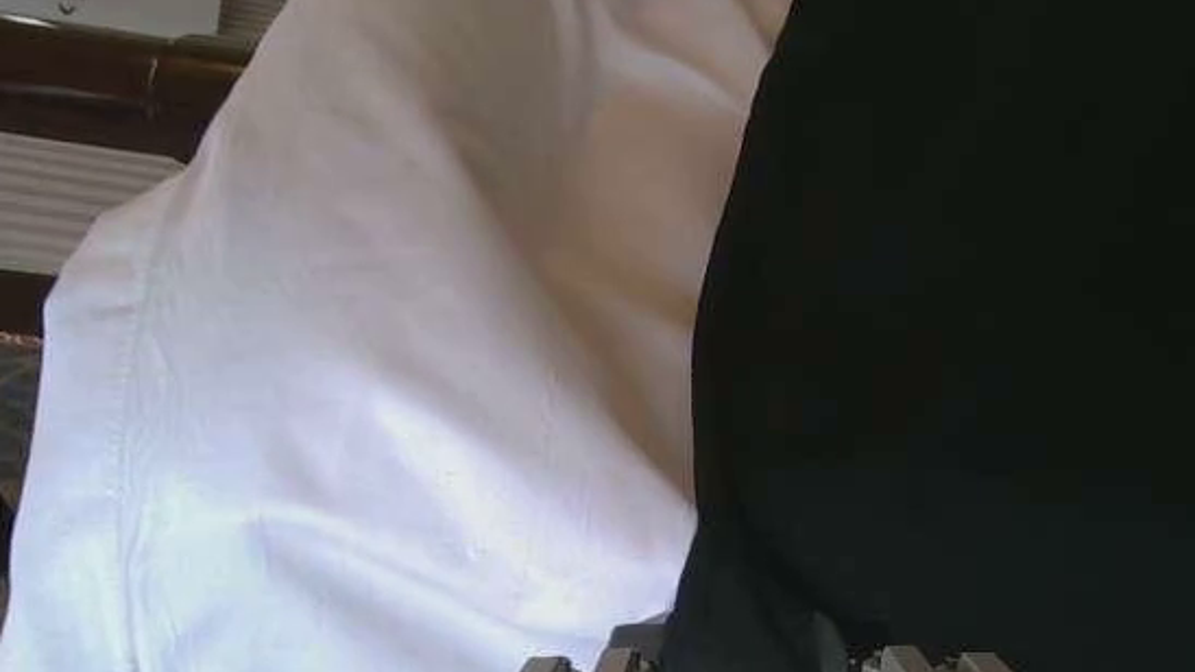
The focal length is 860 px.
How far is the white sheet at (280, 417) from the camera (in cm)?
23.5
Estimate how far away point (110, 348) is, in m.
0.23
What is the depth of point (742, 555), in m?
0.24
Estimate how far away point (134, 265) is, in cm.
23.1
